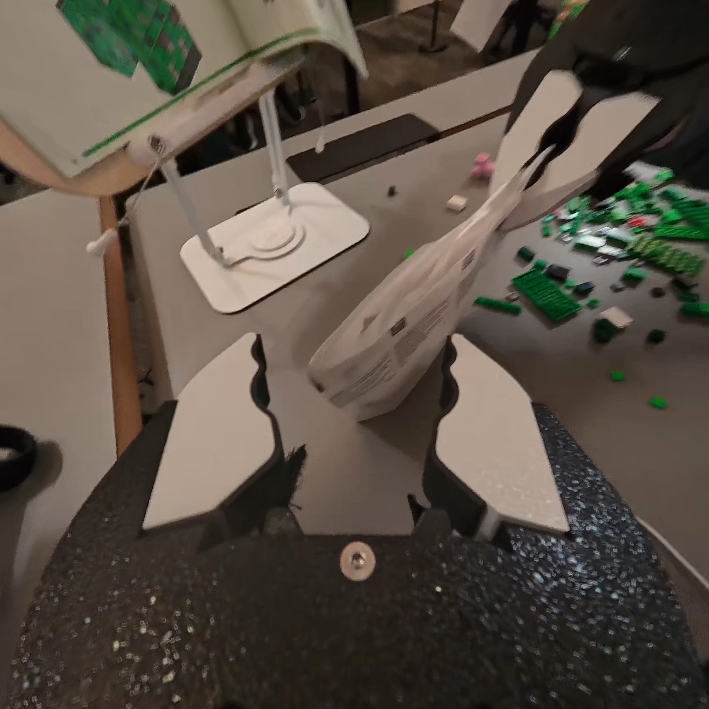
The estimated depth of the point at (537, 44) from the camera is 238 centimeters.
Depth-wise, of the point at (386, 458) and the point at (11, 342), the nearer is the point at (386, 458).
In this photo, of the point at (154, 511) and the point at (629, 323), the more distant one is the point at (629, 323).
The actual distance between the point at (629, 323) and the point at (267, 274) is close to 38 centimeters.
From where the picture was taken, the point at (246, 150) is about 203 centimeters away.
